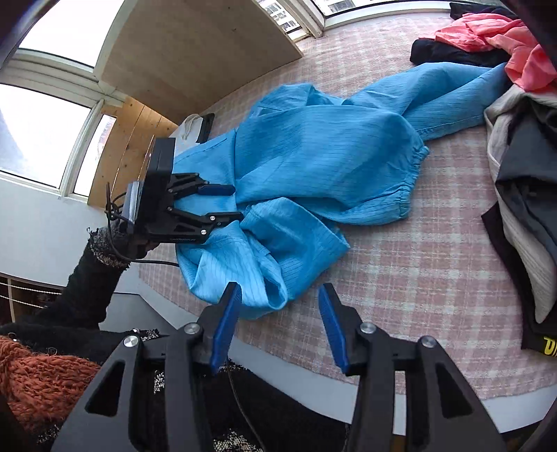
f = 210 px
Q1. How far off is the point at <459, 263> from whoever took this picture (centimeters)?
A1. Approximately 14.4 cm.

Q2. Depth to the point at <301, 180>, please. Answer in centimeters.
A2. Estimated at 21.3 cm.

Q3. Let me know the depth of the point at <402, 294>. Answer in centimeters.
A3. The depth is 17.2 cm.

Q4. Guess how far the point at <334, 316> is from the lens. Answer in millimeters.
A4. Depth: 90 mm.

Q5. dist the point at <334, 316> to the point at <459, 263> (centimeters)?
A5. Estimated: 15.0 cm.

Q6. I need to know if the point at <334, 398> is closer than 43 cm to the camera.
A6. Yes.

